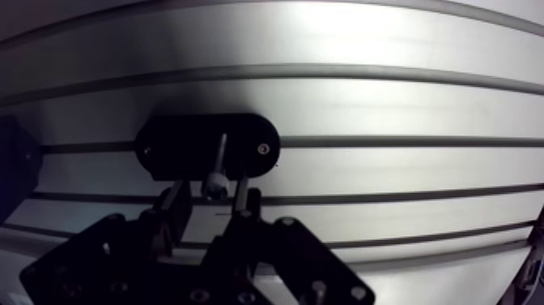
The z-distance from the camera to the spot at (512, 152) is 213 mm.
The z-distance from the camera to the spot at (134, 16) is 174 mm.
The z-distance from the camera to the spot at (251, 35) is 181 mm.
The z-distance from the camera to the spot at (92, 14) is 175 mm.
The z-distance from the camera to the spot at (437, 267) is 262 mm.
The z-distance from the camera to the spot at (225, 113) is 204 mm.
